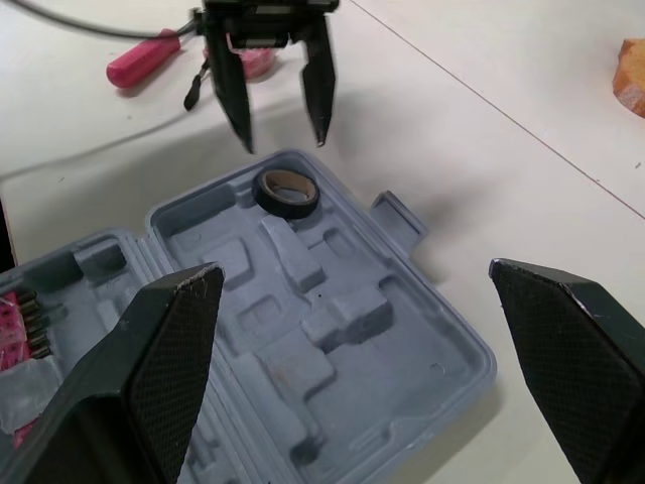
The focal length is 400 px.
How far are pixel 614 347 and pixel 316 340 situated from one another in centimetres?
16.9

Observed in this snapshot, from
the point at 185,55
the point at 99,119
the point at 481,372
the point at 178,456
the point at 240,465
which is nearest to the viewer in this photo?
the point at 178,456

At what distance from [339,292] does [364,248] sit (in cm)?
3.5

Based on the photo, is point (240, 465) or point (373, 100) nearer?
point (240, 465)

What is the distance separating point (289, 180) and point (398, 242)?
0.092 meters

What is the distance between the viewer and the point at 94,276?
240 millimetres

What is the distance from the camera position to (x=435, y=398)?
195mm

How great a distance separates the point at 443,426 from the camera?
0.618 feet

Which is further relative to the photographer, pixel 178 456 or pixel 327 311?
pixel 327 311

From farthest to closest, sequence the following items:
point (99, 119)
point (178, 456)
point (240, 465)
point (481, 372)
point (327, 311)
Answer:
point (99, 119) > point (327, 311) > point (481, 372) > point (240, 465) > point (178, 456)

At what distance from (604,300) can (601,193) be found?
0.280 meters

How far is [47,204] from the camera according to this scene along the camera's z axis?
28.0cm

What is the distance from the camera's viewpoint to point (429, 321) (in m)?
0.224

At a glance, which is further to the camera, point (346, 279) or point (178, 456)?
point (346, 279)

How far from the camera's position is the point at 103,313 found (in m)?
0.225

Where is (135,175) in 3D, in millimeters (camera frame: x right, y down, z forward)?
(-145, -51, 295)

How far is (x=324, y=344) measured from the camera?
21.8 cm

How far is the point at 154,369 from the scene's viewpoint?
2.47 inches

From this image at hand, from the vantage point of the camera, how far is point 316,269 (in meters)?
0.238

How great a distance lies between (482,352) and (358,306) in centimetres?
7.0

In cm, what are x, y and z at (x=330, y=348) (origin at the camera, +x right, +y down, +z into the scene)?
(0.2, 5.8, 21.9)

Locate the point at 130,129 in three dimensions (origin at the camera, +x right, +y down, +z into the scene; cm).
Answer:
(-16.5, -9.5, 32.6)
